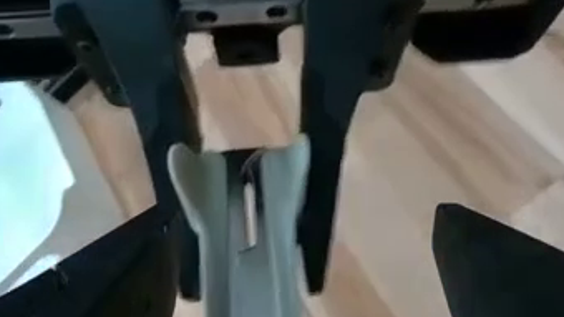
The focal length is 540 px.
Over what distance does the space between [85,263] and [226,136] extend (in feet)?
1.160

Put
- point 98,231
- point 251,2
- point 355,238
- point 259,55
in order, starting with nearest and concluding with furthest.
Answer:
1. point 251,2
2. point 259,55
3. point 355,238
4. point 98,231

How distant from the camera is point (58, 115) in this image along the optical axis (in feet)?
1.545

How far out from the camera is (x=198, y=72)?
0.467 meters

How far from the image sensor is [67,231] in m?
0.380

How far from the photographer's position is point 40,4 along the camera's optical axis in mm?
145

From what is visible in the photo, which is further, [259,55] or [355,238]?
[355,238]

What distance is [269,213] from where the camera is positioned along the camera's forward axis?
0.118m

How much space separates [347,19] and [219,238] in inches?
2.31

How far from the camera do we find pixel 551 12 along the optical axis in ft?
0.511

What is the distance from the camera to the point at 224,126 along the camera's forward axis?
43.2 cm

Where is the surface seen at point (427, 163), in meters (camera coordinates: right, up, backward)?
(0.093, -0.003, -0.349)

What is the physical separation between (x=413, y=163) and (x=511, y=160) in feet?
0.193

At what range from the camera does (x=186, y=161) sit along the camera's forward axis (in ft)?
0.391

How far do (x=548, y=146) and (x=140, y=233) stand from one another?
11.57 inches

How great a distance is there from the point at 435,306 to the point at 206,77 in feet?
0.856

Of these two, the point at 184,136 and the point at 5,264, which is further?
the point at 5,264

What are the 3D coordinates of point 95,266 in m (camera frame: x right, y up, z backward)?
(-0.026, -0.015, -0.075)

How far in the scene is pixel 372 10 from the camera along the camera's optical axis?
0.415ft

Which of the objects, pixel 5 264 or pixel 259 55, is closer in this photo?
pixel 259 55

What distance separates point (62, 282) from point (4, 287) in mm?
357

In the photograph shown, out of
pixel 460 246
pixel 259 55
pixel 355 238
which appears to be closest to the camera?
pixel 460 246

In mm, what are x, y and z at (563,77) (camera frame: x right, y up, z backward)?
(170, 50, -328)
